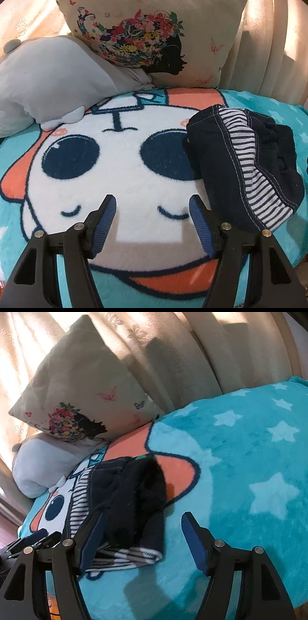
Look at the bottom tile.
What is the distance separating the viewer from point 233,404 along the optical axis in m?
0.248

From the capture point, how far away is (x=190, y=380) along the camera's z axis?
0.987 ft

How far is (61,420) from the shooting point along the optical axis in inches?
11.21

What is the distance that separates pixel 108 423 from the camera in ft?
1.067

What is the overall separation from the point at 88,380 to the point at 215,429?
0.252 metres

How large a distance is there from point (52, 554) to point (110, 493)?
119 millimetres

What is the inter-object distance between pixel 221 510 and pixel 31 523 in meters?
0.537

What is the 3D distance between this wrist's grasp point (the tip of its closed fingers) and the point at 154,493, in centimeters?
3.0

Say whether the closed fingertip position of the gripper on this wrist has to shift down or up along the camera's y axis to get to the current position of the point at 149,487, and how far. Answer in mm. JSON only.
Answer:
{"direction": "up", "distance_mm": 22}

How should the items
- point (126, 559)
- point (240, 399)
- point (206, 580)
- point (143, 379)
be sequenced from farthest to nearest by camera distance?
point (143, 379)
point (240, 399)
point (126, 559)
point (206, 580)

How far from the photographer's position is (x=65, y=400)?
244 mm

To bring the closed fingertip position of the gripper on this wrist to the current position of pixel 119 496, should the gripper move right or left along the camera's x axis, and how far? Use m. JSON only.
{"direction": "left", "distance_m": 0.029}

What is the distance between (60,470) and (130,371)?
33.6cm

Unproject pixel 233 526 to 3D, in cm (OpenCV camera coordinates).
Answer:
(7.7, 5.5, 11.4)

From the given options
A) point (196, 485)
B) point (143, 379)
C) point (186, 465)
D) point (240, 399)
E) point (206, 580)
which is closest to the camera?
point (206, 580)

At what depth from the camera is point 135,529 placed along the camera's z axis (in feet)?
0.429

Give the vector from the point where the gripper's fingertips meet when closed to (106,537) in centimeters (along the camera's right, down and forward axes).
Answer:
(-4.0, 2.9, 0.4)

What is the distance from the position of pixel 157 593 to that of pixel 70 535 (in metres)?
0.135

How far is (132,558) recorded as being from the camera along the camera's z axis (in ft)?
0.411

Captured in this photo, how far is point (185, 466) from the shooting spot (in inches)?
8.09

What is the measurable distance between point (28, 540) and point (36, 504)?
325mm

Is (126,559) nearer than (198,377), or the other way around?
(126,559)

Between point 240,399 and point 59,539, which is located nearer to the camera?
point 59,539

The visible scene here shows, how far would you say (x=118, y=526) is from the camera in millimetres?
132

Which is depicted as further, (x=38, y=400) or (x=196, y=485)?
(x=38, y=400)

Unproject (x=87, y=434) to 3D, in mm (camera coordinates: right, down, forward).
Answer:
(-170, -84, 340)

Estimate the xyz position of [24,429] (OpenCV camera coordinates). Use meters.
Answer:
(-0.551, -0.169, 0.424)
